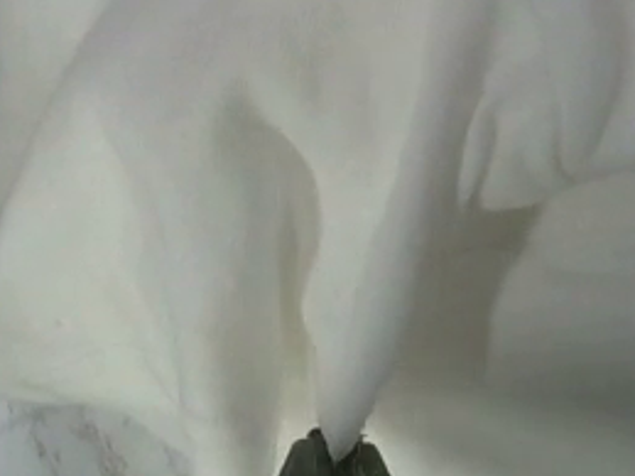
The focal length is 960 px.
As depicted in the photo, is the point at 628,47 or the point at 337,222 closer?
the point at 628,47

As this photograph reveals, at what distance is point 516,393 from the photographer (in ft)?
0.455

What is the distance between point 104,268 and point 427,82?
8.2 centimetres

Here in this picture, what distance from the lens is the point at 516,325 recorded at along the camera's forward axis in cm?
13.4

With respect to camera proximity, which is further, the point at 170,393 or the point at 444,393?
the point at 170,393

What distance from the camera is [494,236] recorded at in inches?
5.13

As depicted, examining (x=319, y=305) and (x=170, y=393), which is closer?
(x=319, y=305)

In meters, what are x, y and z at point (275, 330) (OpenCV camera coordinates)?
(-0.007, 0.015, 0.154)

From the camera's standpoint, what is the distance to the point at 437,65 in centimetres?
12.2

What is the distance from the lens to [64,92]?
16.3cm

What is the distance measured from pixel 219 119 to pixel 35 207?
5.6 cm

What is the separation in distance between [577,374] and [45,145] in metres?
0.099

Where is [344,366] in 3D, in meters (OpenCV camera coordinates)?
(0.004, 0.020, 0.147)

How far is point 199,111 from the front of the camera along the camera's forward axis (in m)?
0.144

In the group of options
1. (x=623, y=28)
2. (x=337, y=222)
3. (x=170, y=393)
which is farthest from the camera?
(x=170, y=393)

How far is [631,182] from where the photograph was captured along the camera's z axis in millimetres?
115

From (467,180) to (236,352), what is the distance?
5.0cm

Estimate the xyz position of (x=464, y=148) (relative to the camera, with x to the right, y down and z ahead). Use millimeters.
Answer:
(19, -11, 125)

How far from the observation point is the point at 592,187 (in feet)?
0.390

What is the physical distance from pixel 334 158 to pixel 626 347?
4.8 centimetres

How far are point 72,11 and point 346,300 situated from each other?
8.1 cm

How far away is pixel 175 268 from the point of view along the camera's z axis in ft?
0.507

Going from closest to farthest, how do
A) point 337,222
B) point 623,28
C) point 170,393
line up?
point 623,28 → point 337,222 → point 170,393
